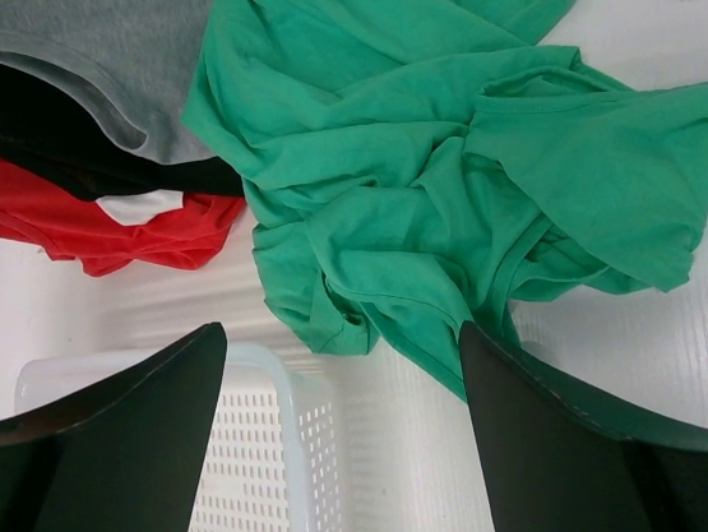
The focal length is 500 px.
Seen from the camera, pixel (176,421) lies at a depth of 107 mm.
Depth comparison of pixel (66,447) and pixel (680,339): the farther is pixel (680,339).
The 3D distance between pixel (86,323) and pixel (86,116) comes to 305 mm.
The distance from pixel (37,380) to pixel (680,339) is 529 mm.
